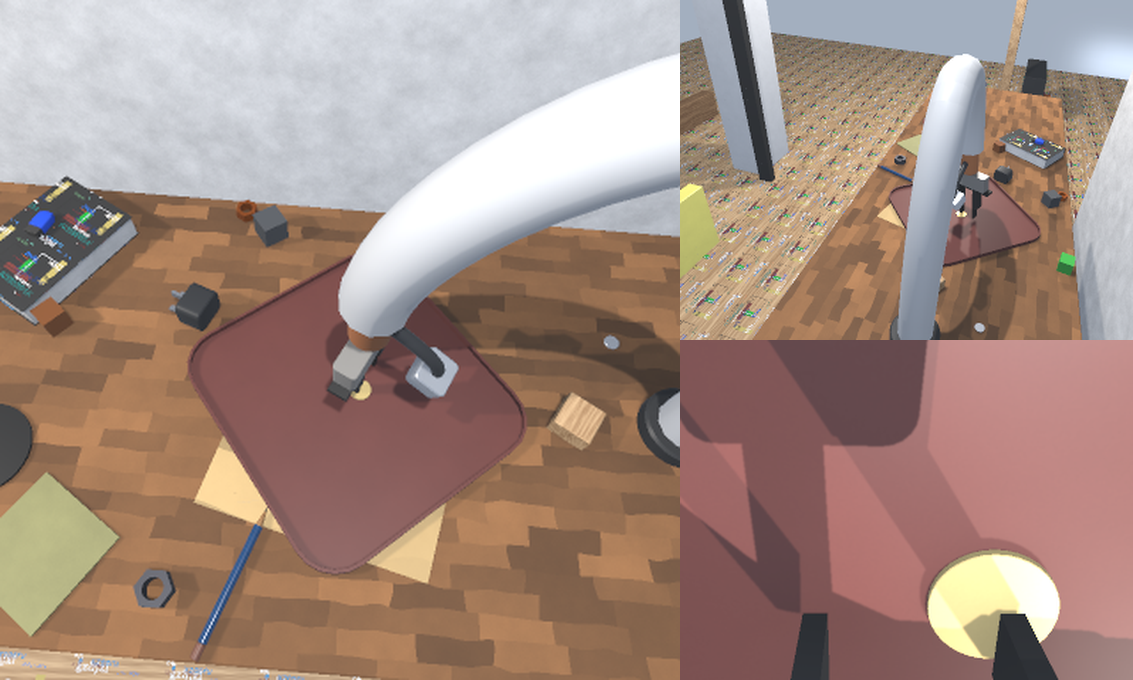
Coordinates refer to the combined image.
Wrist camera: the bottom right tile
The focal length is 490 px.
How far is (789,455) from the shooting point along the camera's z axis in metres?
0.085

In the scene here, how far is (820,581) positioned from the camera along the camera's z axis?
97 millimetres

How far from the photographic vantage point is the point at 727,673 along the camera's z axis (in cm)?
10.9

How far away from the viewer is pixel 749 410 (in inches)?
3.20

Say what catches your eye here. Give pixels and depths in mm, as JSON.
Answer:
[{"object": "tray", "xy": [836, 455], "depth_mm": 85}, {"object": "coin", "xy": [989, 595], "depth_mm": 95}]

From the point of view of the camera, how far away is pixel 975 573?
93 millimetres

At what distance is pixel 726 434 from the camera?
0.274 feet
